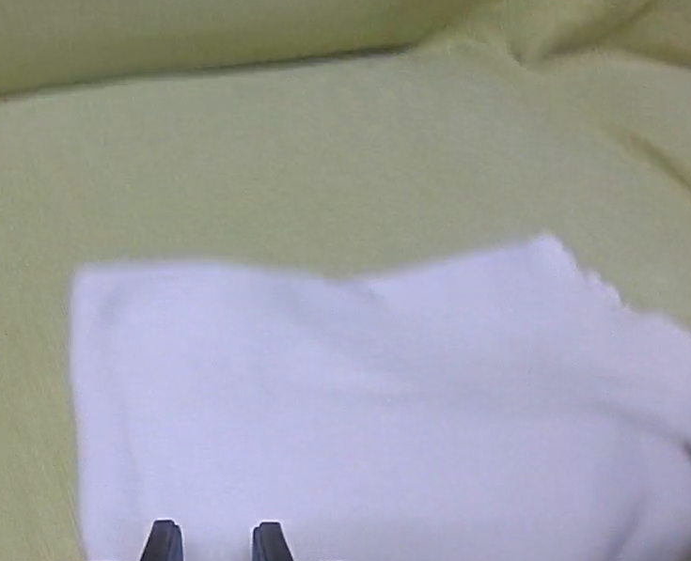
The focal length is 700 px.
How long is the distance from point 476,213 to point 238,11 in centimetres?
26.6

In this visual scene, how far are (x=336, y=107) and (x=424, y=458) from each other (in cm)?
35.4

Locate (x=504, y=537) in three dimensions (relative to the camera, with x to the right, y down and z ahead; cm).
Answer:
(4.7, 7.1, 18.5)

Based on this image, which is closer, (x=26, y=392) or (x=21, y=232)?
(x=26, y=392)

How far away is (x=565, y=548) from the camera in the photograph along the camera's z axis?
0.185m

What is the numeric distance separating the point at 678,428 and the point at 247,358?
157 mm

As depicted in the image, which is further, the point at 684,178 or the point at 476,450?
the point at 684,178

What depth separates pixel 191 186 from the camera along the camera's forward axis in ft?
1.267

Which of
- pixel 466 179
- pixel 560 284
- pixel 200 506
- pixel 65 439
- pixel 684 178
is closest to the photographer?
pixel 200 506

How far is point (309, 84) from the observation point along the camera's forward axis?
54.5cm

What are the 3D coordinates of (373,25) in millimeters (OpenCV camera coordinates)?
(31, -229, 600)

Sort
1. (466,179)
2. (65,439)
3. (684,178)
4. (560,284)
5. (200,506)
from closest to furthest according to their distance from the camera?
1. (200,506)
2. (65,439)
3. (560,284)
4. (466,179)
5. (684,178)

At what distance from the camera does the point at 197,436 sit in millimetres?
199

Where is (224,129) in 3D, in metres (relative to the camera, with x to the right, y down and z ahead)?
(-0.079, -0.103, 0.458)

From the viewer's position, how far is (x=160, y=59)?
1.695ft

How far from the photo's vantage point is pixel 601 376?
0.824ft

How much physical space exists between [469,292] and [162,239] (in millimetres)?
154

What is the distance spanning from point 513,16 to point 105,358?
1.948 ft

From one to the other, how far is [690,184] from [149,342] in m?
0.451

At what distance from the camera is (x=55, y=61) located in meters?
0.474

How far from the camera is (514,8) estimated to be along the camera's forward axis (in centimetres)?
65.8

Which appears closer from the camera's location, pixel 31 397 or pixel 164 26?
pixel 31 397

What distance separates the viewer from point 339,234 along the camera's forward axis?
36.0cm
